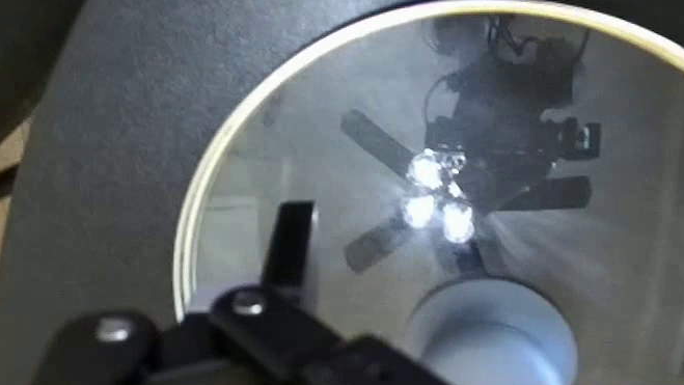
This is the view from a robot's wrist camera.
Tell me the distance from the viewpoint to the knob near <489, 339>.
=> around 26.3 cm
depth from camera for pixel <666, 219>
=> around 28.5 cm
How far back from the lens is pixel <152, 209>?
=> around 34.2 cm
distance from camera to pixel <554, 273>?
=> around 30.3 cm
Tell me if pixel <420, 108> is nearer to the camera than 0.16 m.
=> no
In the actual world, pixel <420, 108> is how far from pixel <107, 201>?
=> around 15.0 cm
